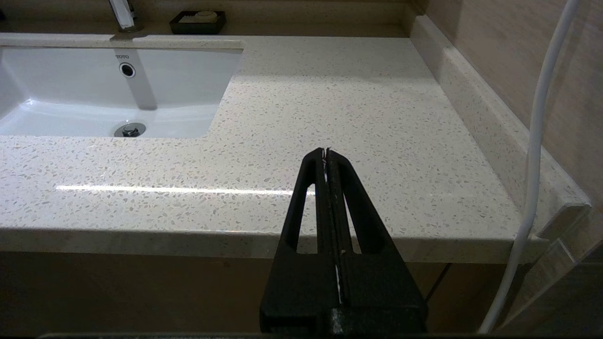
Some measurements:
Input: Guess how far point (502, 44) is from the lens. I need it in inches.
Output: 12 in
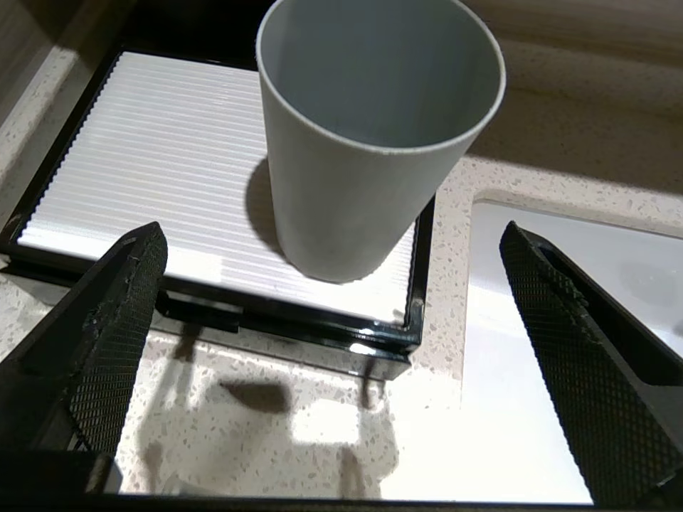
Input: Guess how far point (385, 425) is from the lens. I need it in inches.
Output: 10 in
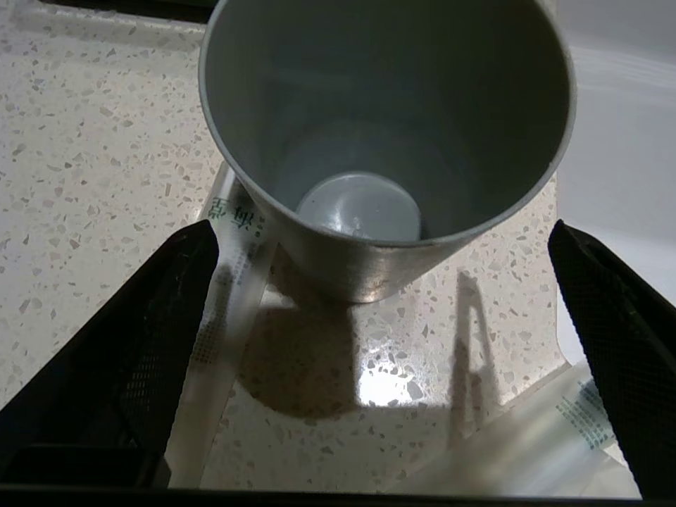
Input: Guess how far point (603, 60) is from the lens. I need it in inches.
Output: 15 in
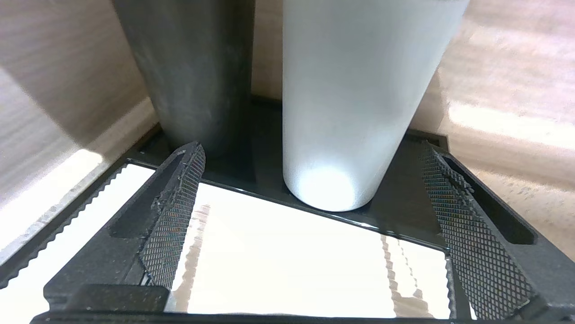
Input: Guess how far point (176, 87) is from the lens. I need it in inches.
Output: 6 in
